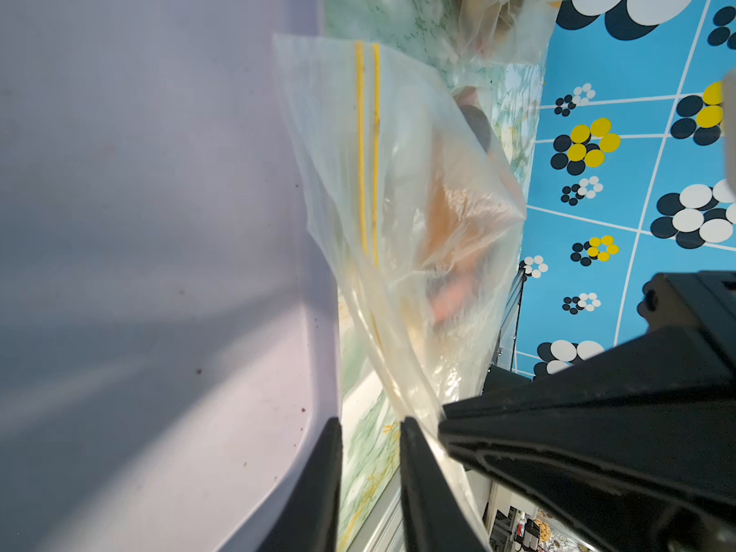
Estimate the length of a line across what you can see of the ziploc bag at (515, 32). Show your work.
Real size ≈ 6.7 cm
Edge pixels: (458, 32), (552, 32)
Apparent size = 552 - 458 = 94 px
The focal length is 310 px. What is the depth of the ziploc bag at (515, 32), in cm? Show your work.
Depth = focal length × real size / apparent size = 310 × 6.7 / 94 = 22.1 cm
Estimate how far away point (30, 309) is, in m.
0.06
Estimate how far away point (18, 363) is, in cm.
6.3
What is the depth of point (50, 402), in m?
0.07
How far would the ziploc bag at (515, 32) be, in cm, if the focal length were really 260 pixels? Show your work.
Depth = focal length × real size / apparent size = 260 × 6.7 / 94 = 18.5 cm
